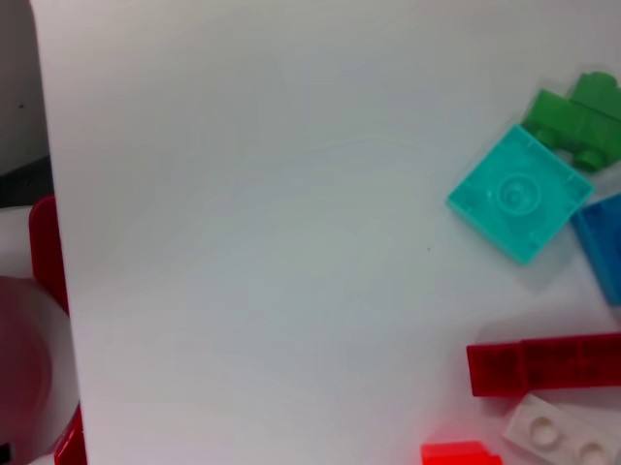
> The spot at x=342, y=419 — depth? Tell me briefly.
Relative to the camera, the spot at x=342, y=419 sits at a depth of 190 millimetres.
> The spot at x=557, y=193 — depth? Tell me briefly.
Relative to the camera, the spot at x=557, y=193 sits at a depth of 181 millimetres.
> The spot at x=123, y=186 — depth? Tell me briefly.
Relative to the camera, the spot at x=123, y=186 sits at a depth of 206 millimetres.
> The spot at x=523, y=251 — depth? Tell me briefly.
Relative to the camera, the spot at x=523, y=251 sits at a depth of 181 millimetres.
> The spot at x=72, y=74 — depth? Tell me briefly.
Relative to the camera, the spot at x=72, y=74 sits at a depth of 212 millimetres.
> The spot at x=141, y=402 — depth? Tell me briefly.
Relative to the camera, the spot at x=141, y=402 sits at a depth of 196 millimetres.
> If you stretched a string from the spot at x=557, y=193 straight to the spot at x=120, y=302, how long would it be? Tell me briefly.
The distance separating the spot at x=557, y=193 and the spot at x=120, y=302 is roughly 146 millimetres.
